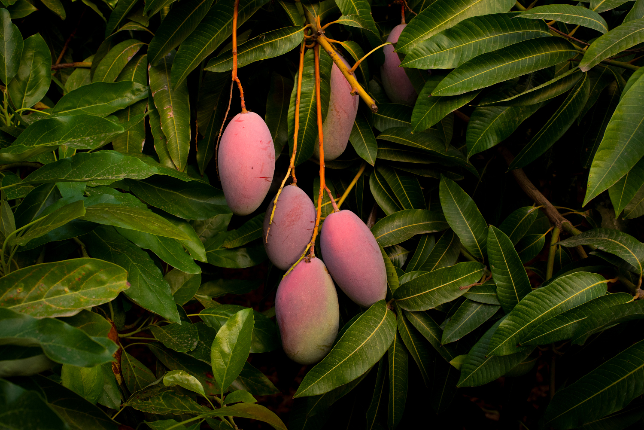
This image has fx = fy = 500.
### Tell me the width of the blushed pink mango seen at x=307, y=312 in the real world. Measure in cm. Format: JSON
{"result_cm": 7.5}

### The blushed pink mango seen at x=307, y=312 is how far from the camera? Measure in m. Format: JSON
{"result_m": 0.576}

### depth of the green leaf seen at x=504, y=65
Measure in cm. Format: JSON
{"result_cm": 60.7}

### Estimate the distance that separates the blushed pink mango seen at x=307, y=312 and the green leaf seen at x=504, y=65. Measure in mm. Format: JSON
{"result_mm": 377}

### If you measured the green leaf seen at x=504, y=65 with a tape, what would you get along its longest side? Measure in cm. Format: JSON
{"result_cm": 17.6}

